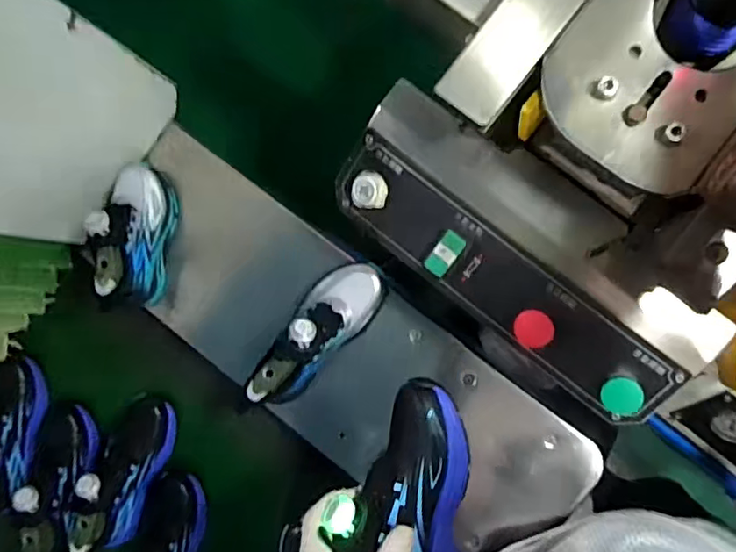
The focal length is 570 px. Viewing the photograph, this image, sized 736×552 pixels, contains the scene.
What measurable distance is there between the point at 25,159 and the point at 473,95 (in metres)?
0.585

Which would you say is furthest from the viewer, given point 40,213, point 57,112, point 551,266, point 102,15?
point 102,15

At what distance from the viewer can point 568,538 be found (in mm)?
598

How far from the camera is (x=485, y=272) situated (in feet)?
1.982

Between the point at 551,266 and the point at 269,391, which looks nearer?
the point at 551,266

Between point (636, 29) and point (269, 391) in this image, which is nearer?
point (636, 29)

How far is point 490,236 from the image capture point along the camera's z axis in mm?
593

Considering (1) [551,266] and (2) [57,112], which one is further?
(2) [57,112]

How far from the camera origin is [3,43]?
590 mm

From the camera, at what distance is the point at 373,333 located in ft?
2.608

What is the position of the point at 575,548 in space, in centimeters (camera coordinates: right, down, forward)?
(21.4, 28.2, 57.3)

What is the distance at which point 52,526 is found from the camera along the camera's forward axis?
0.793m

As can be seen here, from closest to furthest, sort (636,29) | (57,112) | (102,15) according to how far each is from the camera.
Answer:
(636,29)
(57,112)
(102,15)

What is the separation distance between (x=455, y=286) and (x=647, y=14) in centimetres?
30.5

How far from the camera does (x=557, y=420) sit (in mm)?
728

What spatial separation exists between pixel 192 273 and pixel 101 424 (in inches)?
11.19

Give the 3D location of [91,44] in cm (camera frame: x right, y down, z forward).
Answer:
(-31.0, -26.0, 65.6)

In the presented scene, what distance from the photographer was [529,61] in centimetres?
48.1

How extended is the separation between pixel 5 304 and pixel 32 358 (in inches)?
4.05

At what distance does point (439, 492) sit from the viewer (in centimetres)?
50.5

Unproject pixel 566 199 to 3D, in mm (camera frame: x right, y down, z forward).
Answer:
(206, -79, 583)

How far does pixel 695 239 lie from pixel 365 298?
39.2 cm

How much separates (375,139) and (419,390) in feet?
0.895
